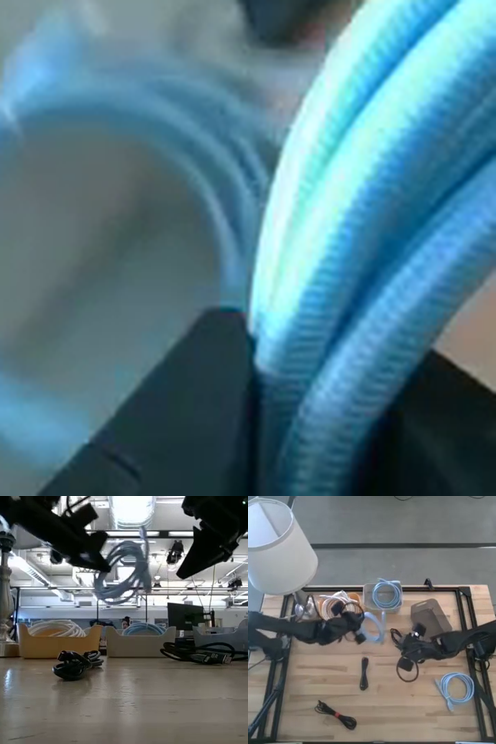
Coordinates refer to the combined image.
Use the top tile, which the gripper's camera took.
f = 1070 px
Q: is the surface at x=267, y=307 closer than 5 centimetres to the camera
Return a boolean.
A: false
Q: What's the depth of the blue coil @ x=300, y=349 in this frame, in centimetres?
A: Around 9.0 centimetres.
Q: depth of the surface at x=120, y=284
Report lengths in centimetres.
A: 42.0 centimetres, roughly.
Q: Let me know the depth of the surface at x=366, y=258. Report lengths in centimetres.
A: It's 8.8 centimetres away.
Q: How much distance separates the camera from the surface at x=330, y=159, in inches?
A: Looks like 3.6 inches.
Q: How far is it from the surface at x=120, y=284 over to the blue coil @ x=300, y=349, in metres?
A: Around 0.335 metres.
